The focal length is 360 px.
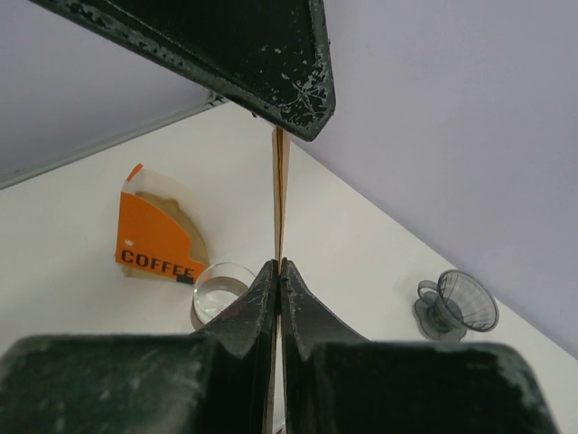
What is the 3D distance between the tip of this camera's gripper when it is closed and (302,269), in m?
0.444

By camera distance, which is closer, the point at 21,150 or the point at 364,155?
the point at 21,150

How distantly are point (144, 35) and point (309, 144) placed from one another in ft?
2.406

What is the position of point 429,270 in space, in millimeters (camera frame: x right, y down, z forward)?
(270, 98, 678)

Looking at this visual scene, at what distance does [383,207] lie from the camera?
750 millimetres

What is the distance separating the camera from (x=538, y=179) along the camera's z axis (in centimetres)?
55.4

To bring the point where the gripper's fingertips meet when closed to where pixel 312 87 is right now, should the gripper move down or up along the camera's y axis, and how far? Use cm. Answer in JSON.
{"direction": "up", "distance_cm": 5.3}

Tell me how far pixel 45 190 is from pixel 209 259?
0.887 ft

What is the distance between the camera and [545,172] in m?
0.543

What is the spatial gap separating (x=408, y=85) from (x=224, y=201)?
375mm

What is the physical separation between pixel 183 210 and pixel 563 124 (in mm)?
555

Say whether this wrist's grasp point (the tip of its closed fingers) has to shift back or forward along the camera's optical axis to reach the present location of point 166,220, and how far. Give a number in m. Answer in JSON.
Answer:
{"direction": "forward", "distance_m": 0.281}

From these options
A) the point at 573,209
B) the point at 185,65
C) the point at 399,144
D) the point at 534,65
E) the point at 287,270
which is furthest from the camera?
the point at 399,144

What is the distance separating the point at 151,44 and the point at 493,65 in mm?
591

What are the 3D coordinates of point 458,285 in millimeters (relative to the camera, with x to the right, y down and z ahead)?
(283, 109, 588)

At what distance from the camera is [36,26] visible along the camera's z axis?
0.483 m

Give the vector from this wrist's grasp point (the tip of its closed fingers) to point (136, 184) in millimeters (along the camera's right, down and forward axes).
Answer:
(-183, -63, 284)

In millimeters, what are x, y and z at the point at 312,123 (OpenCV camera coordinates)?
(6, -26, 95)

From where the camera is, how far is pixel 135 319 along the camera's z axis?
0.456 metres

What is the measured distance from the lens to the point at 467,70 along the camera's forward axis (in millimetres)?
540

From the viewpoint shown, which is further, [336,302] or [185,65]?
[336,302]

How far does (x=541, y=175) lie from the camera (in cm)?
55.0

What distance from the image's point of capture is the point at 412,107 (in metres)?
0.616

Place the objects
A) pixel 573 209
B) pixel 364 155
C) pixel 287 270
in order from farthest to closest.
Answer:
1. pixel 364 155
2. pixel 573 209
3. pixel 287 270

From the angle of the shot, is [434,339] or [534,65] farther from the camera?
[434,339]

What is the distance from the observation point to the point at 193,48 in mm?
73

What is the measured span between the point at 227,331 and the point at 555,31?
23.47 inches
